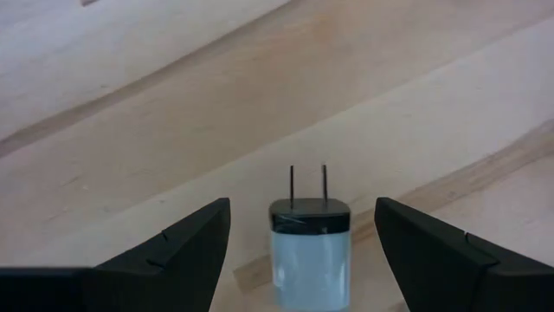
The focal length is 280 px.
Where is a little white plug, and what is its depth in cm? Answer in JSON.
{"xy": [309, 251], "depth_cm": 8.9}
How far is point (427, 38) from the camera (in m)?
0.109
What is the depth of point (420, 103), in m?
0.110
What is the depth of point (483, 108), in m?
0.110
